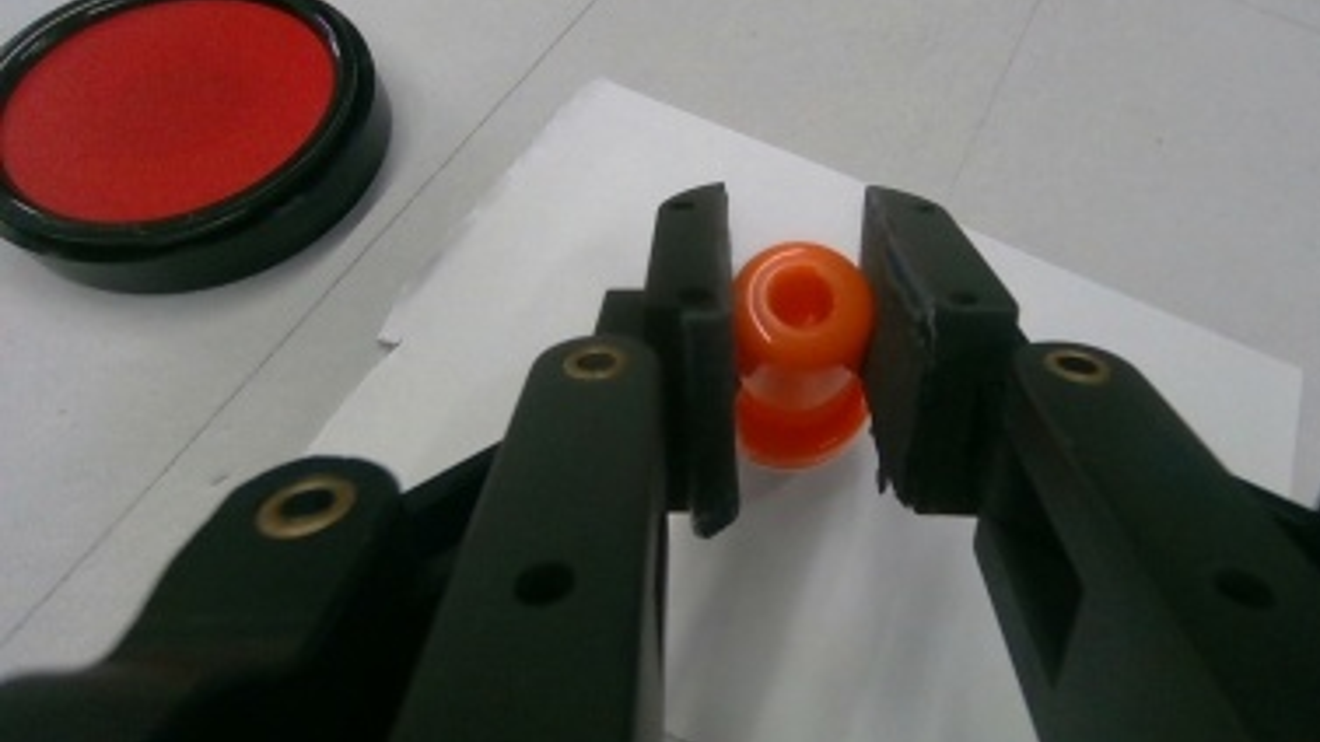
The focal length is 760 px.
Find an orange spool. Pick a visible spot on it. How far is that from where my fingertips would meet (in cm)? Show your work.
Where the fingertips would meet: at (775, 293), depth: about 10.8 cm
Orange spool: at (800, 292), depth: about 9.9 cm
Ahead = object depth - fingertip depth = 9.9 - 10.8 = -0.9 cm
Right of the fingertips: about 0.3 cm
Down from the fingertips: about 0.0 cm
Straight-line distance = sqrt(ahead^2 + right^2 + down^2) = sqrt((-0.9)^2 + 0.3^2 + 0.0^2) = 0.9 cm
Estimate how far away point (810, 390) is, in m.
0.100
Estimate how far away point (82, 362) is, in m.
0.126
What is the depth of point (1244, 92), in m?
0.177
